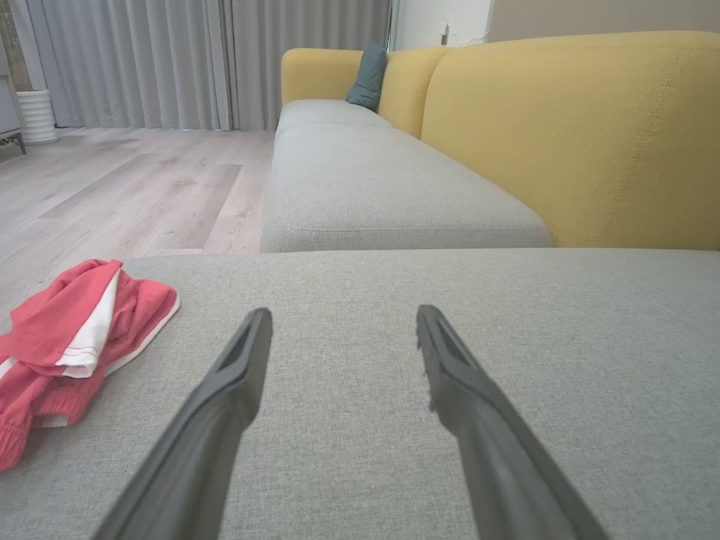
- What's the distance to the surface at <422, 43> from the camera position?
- Around 98.9 inches
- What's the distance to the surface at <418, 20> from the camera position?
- Around 102.8 inches
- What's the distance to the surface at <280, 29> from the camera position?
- Around 127.8 inches
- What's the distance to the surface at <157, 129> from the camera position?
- Around 132.8 inches
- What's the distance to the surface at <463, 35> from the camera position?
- Around 76.7 inches
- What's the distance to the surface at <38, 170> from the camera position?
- Around 78.9 inches
